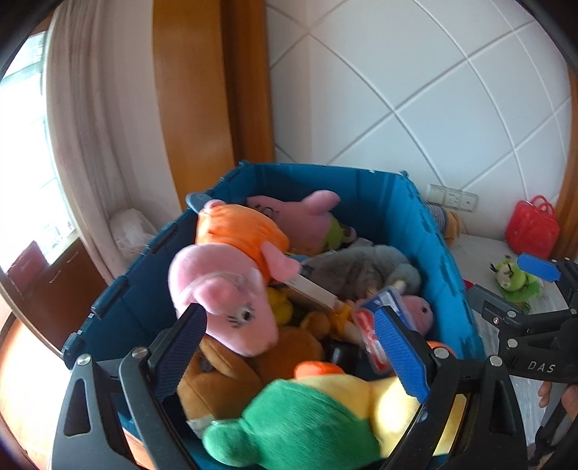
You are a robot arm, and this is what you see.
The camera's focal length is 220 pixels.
- Which is closer to the camera if you compare point (445,296) and point (458,259)?
- Point (445,296)
- More than 130 cm between the camera and point (296,136)? Return a boolean.
- False
- Point (443,221) is further than point (189,197) by how much?
- Approx. 30.7 cm
- From the camera, how far is point (320,198)?
- Approx. 45.8 cm
- What distance is point (366,425) from the camera at?
- Approx. 9.7 cm
- Estimate how far point (189,197) lies from point (445,296) in the physical scene.
- Approx. 39.3 cm
